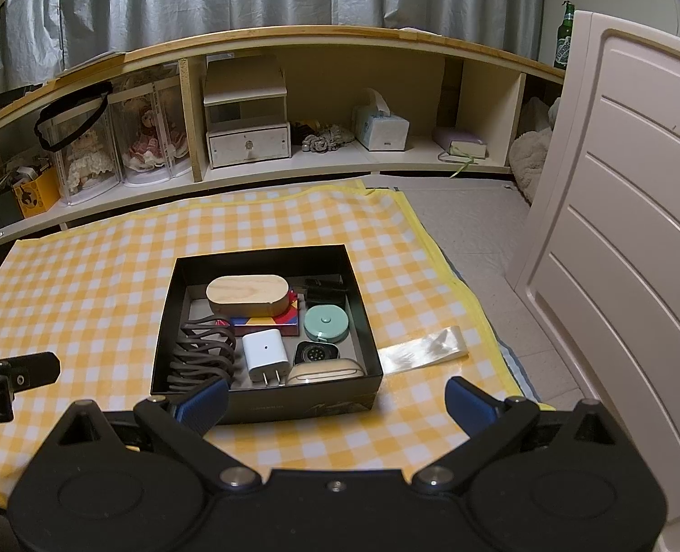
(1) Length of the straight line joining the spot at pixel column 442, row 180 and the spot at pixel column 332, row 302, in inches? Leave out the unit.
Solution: 18.0
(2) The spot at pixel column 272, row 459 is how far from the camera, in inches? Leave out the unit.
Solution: 10.2
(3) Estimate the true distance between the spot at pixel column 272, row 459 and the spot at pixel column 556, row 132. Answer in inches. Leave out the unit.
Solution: 19.3
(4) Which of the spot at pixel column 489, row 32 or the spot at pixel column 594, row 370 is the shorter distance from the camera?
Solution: spot at pixel column 594, row 370
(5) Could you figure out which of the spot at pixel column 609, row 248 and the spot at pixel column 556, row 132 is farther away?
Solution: spot at pixel column 556, row 132
